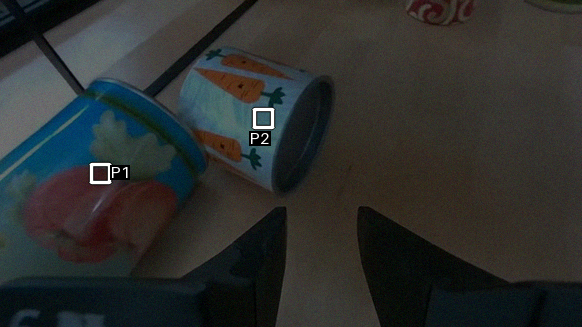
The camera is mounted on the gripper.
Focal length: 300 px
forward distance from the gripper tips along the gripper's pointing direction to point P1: 0.9 cm.
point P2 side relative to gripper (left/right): Left.
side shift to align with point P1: Left by 8.5 cm.
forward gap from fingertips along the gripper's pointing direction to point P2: 3.0 cm.
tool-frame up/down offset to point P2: Up by 3.1 cm.
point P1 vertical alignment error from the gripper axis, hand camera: Up by 1.4 cm.
